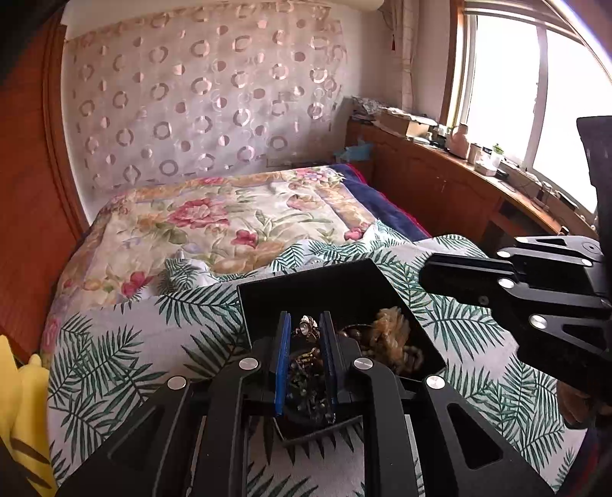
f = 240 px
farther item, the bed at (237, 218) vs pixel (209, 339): The bed at (237, 218)
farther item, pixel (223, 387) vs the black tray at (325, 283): The black tray at (325, 283)
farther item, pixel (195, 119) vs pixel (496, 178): Pixel (195, 119)
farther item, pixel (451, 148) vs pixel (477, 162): Pixel (451, 148)
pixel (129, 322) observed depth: 20.2 cm
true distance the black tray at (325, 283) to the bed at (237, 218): 75.5 cm
